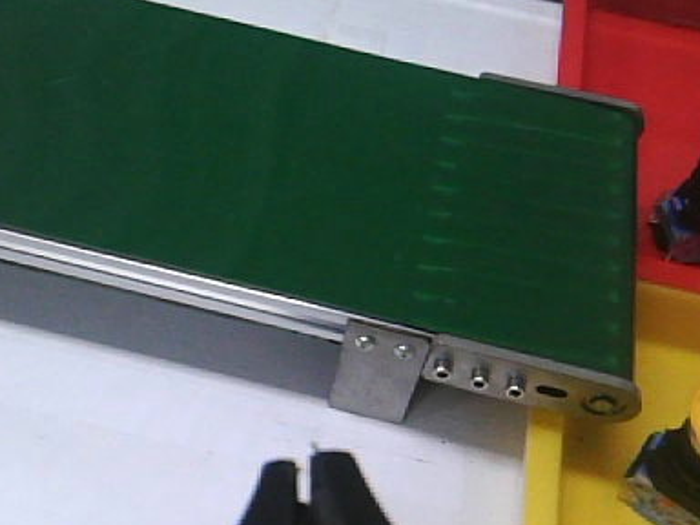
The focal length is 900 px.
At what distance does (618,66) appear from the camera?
555mm

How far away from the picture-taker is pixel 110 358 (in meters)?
0.396

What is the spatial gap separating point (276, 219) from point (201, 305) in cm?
4.7

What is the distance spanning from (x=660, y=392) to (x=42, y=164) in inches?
11.43

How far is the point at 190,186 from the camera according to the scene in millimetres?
369

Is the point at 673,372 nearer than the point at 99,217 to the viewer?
No

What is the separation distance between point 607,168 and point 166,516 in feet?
0.788

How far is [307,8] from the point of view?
1.837ft

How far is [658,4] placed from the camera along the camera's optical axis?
0.573m

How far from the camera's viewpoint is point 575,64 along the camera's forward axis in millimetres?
505

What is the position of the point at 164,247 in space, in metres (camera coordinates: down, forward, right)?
(-0.006, 0.349, -0.073)

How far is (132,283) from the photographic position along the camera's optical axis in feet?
1.142

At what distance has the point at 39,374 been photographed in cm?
38.6

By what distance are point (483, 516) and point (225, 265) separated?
15.0cm

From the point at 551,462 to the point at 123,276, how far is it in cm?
18.5

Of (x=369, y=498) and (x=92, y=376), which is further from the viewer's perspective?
(x=92, y=376)

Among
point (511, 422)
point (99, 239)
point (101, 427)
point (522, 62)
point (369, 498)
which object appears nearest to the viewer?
point (369, 498)

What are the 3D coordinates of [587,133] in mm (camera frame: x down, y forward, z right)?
(-58, 415, 107)

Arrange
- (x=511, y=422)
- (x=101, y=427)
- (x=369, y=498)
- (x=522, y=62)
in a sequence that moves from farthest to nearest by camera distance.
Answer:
1. (x=522, y=62)
2. (x=511, y=422)
3. (x=101, y=427)
4. (x=369, y=498)

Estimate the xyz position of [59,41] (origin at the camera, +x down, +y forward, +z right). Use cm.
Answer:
(-10.1, 40.9, -13.3)

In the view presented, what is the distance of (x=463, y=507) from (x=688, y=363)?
134mm

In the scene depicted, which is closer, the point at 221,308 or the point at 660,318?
the point at 221,308

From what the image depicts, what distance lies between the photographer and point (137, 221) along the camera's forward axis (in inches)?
13.95
